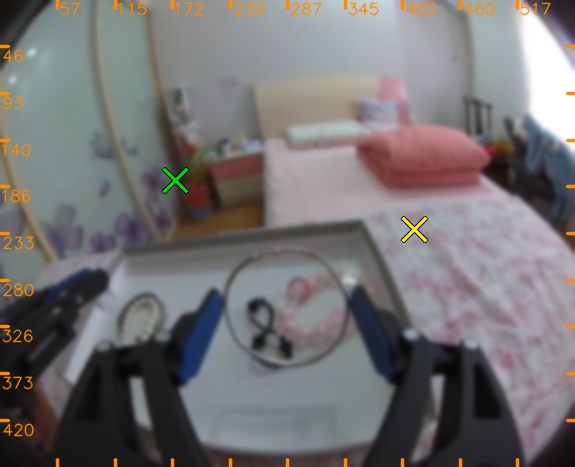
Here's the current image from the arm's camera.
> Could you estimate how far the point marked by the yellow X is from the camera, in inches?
10.3 inches
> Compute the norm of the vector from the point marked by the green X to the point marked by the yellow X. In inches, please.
84.4 inches
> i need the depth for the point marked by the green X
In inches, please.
75.7 inches
